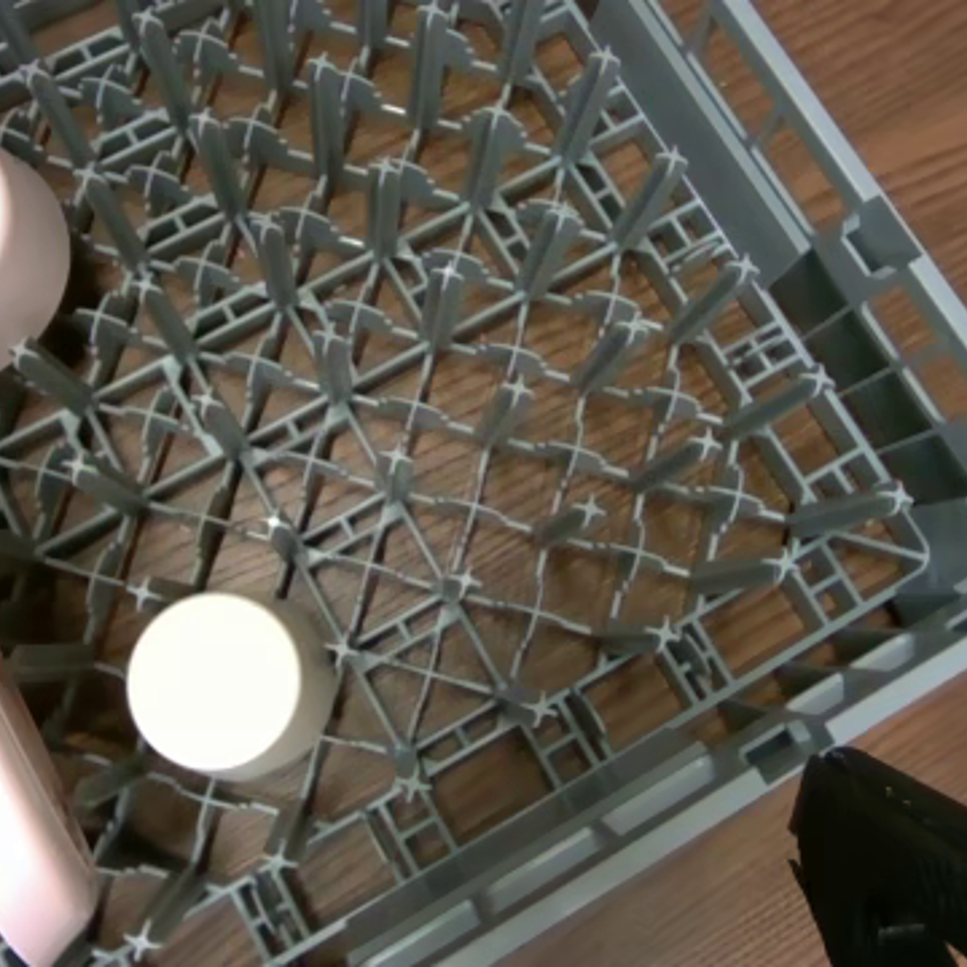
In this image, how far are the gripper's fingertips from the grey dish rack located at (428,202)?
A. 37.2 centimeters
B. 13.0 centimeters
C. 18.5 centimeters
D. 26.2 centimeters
A

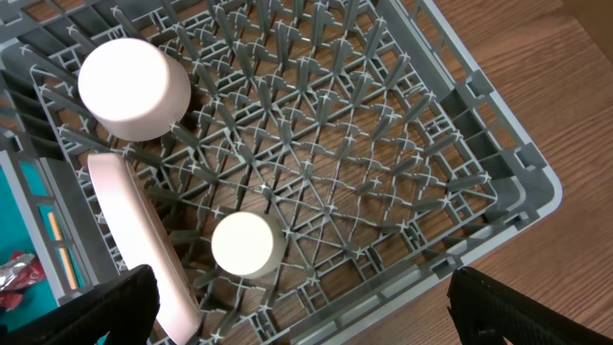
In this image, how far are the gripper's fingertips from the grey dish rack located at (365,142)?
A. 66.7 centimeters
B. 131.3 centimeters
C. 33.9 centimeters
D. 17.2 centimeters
C

